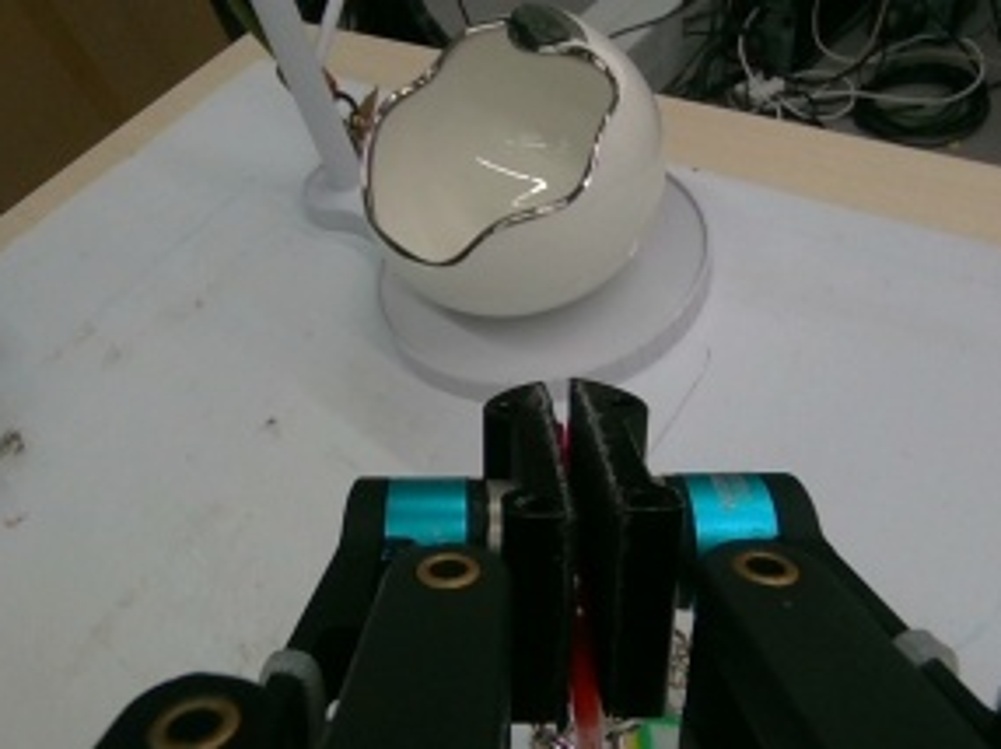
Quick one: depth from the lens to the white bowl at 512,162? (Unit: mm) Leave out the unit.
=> 375
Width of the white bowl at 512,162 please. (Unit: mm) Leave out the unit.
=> 125
